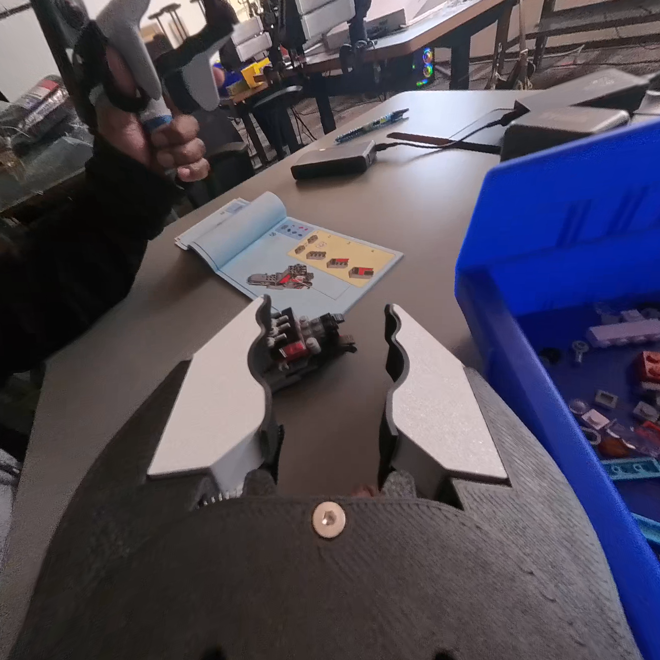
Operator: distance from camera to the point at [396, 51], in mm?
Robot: 894 millimeters.
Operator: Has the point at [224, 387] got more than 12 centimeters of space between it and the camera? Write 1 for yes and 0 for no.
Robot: 0
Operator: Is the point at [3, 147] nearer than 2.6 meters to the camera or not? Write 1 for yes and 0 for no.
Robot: 1
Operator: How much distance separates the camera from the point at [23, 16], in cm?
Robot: 382.5 centimeters.
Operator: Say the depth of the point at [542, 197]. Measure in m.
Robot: 0.138 meters.
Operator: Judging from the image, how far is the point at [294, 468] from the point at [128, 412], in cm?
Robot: 17.3 centimeters.
